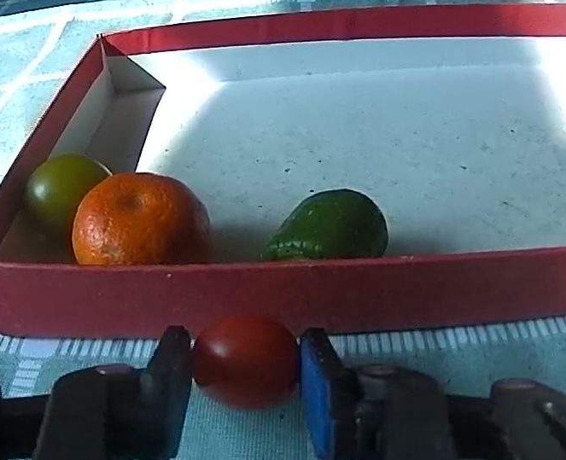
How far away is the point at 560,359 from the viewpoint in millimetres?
174

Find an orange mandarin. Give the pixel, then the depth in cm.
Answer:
(140,220), 18.6 cm

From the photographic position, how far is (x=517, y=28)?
0.316 meters

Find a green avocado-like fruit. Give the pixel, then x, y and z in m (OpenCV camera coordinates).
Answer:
(329, 229), at (0.014, 0.000, 0.184)

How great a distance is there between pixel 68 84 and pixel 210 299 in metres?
0.152

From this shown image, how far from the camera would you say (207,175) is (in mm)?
261

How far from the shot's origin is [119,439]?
9.7cm

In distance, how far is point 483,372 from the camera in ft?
0.572

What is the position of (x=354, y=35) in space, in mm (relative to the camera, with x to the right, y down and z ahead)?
(38, -101, 320)

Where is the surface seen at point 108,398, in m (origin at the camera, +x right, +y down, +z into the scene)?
(-0.027, 0.027, 0.095)

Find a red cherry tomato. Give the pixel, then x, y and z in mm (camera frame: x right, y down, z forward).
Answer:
[244,361], at (-8, 29, 138)

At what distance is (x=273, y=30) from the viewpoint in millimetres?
320

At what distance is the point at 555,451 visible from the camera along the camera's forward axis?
0.077 meters

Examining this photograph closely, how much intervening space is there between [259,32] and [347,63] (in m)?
0.049

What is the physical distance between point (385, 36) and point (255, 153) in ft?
0.349

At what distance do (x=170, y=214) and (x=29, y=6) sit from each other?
16.26 inches

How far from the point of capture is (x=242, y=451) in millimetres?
161

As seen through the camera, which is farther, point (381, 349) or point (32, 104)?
point (32, 104)

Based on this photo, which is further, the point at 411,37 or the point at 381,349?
the point at 411,37

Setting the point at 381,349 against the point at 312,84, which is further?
the point at 312,84
